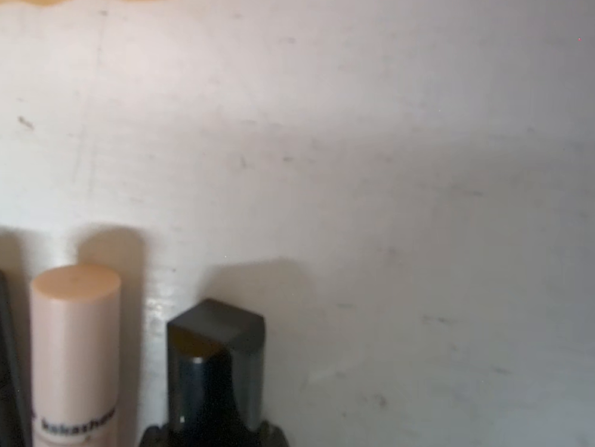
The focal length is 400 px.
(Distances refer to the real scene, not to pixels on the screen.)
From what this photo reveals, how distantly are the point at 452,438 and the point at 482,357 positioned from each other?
1.9cm

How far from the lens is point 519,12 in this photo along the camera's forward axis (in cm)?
8.0

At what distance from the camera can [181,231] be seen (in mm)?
84

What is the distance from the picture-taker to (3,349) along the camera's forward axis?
78 millimetres

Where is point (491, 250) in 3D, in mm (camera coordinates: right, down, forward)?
(36, 5, 90)

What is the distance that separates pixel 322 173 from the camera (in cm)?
8.4

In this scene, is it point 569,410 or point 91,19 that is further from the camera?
point 569,410

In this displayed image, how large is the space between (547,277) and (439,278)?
1.9 cm

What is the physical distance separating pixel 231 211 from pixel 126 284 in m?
0.03

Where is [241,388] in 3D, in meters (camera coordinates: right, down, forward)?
(-0.011, 0.029, 0.076)

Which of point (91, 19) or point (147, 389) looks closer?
point (91, 19)

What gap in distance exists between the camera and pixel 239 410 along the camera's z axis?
77 millimetres

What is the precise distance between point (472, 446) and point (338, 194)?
0.06 metres

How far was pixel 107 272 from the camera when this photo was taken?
8.1 cm

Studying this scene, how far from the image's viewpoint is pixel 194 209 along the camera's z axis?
3.28 inches

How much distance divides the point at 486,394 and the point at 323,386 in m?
0.03

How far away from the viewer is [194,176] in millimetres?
82

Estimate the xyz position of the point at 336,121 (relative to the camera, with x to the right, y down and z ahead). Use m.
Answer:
(0.007, -0.019, 0.082)

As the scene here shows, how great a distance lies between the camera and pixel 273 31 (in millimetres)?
76

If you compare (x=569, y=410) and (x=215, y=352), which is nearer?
(x=215, y=352)

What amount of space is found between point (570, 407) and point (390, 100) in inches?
2.78
